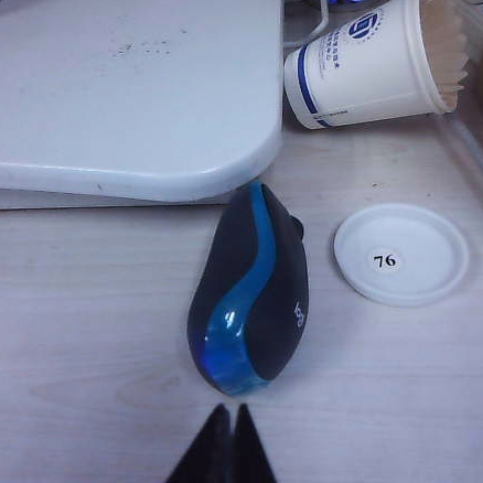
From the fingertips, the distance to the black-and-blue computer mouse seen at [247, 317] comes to 0.10 m.
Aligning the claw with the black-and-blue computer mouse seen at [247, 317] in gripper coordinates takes 0.01 m left and 0.05 m down.
